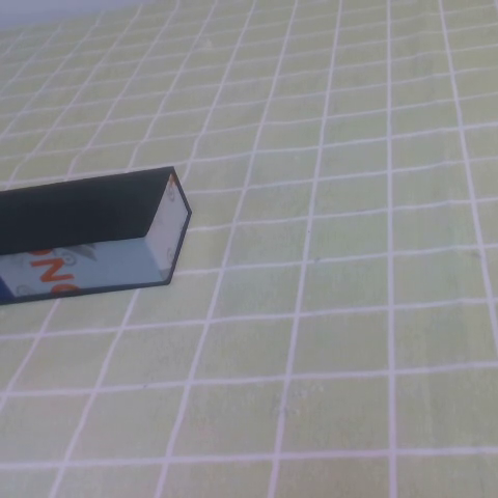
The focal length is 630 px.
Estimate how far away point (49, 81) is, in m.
0.672
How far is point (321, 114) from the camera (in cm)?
50.7
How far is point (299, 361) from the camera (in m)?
0.310
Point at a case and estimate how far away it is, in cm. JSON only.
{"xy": [88, 233], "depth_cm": 34.5}
